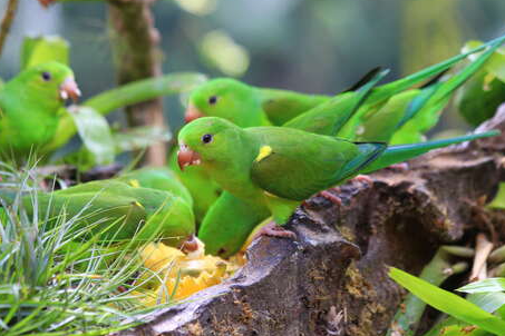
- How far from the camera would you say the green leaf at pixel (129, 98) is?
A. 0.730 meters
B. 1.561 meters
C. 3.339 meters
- A
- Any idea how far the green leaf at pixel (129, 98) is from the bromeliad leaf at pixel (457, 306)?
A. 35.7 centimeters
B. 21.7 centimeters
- A
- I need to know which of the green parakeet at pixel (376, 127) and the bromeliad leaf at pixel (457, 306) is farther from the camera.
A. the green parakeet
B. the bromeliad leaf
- A
